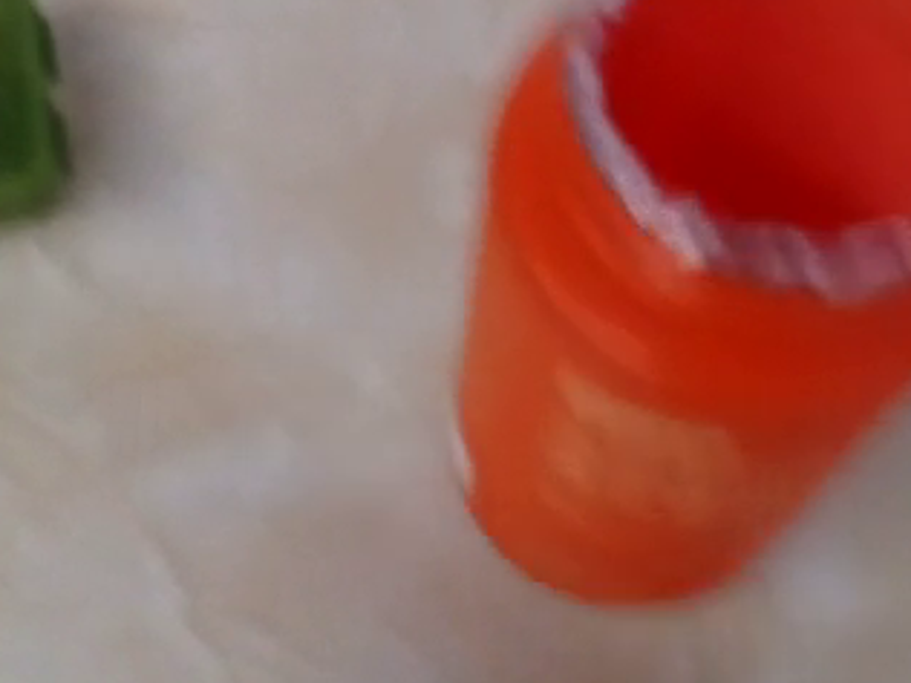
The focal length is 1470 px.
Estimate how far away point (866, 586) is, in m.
0.206
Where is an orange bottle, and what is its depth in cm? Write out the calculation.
Position in the image: (676, 422)
Endpoints: (519, 77), (879, 414)
Apparent size = sqrt((879 - 519)^2 + (414 - 77)^2) = 493 px
Physical size ≈ 4.7 cm
Depth = focal length * physical size / apparent size = 1470 * 4.7 / 493 = 14.0 cm
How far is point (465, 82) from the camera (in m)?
0.248
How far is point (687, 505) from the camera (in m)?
0.157
